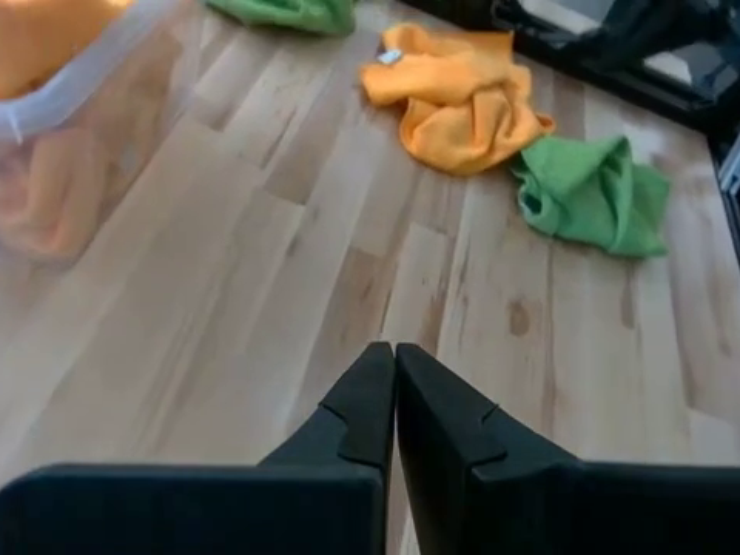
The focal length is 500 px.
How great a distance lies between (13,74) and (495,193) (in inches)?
15.52

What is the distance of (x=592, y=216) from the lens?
1.549ft

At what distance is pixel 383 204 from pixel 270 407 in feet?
0.676

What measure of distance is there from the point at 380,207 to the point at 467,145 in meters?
0.121

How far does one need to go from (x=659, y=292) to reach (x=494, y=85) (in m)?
0.258

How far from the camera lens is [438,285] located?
0.409 m

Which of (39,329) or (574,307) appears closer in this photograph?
(39,329)

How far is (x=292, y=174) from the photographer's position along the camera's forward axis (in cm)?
42.5

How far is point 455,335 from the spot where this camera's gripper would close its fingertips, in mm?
286

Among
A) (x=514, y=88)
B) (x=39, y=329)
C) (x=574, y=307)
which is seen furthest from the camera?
(x=514, y=88)

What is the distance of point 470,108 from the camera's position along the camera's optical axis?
49.4 cm

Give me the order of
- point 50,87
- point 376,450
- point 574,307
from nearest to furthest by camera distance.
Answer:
point 376,450 → point 50,87 → point 574,307

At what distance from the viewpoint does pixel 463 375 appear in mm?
372

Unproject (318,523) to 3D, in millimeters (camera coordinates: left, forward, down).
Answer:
(4, 35, 17)

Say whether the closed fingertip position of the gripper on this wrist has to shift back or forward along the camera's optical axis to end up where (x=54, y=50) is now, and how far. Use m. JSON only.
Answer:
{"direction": "forward", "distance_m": 0.107}

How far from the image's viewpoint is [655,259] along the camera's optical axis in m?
0.510

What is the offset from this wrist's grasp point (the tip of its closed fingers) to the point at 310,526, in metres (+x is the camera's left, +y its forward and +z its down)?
(0.010, -0.075, -0.002)

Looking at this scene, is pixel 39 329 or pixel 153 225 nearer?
pixel 39 329

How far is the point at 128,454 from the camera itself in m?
0.277

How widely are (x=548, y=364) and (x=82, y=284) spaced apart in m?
0.346

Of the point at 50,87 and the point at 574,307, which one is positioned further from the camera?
the point at 574,307

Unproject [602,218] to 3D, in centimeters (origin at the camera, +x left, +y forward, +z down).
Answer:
(-21.7, 47.5, -5.6)

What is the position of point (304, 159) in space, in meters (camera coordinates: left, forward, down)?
(0.058, 0.439, -0.104)

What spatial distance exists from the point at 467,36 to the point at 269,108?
0.307 meters

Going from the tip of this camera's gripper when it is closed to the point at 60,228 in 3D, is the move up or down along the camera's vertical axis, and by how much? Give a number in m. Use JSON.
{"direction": "up", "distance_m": 0.050}

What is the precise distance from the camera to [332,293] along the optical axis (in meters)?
0.375

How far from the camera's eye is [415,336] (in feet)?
1.237
